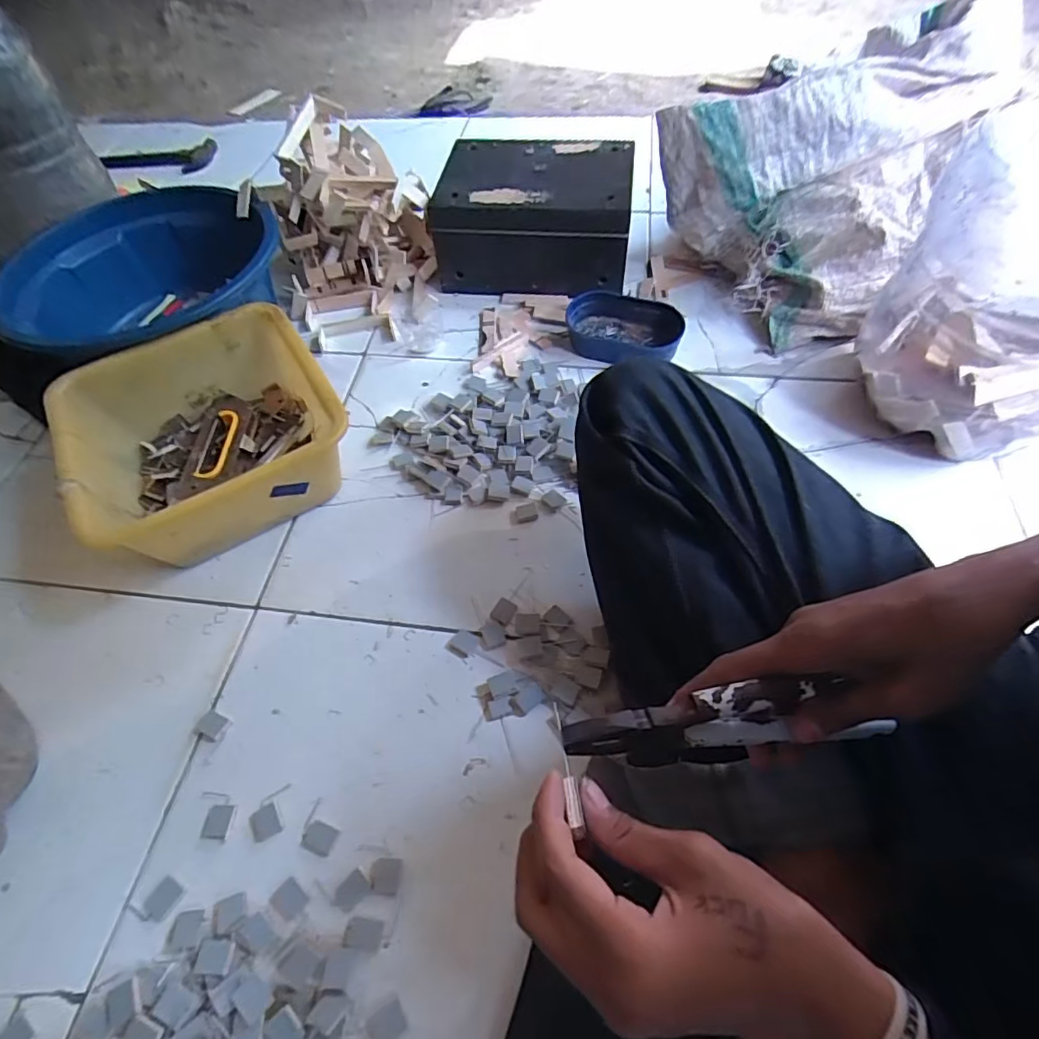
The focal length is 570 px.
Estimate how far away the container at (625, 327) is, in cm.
77.5
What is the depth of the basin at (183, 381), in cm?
64.9
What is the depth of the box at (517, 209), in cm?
86.0
